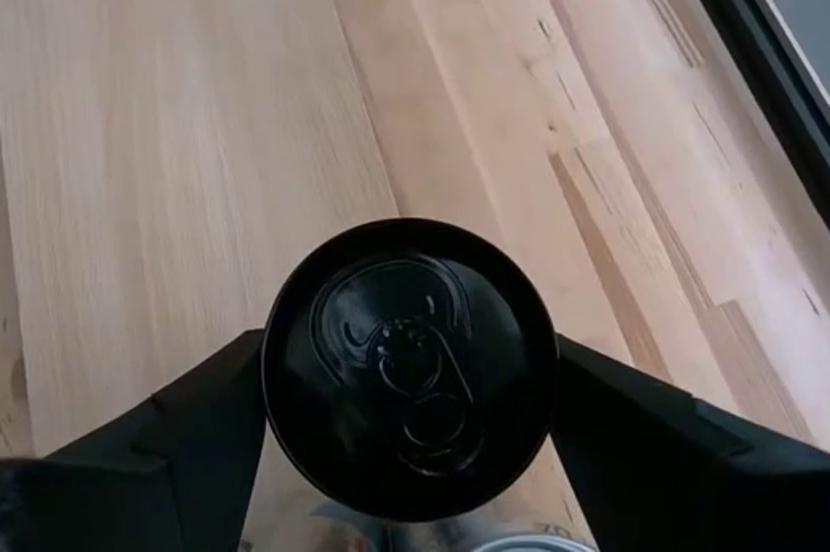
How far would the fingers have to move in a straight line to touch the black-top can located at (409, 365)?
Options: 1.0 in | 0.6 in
0.6 in

